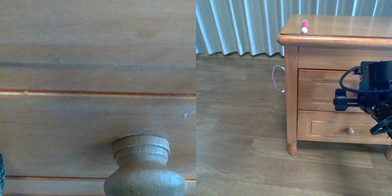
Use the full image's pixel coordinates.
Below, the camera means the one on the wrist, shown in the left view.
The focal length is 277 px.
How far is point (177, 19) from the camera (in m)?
0.05
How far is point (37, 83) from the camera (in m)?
0.06
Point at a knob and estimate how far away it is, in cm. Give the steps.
Location: (145, 172)
Edge pixels: (116, 170), (183, 177)
Size in pixels = sqrt((183 - 116)^2 + (177 - 170)^2) = 67 px
Physical size ≈ 1.9 cm
Distance = focal length * physical size / size in pixels = 277 * 1.9 / 67 = 7.9 cm
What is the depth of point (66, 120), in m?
0.08
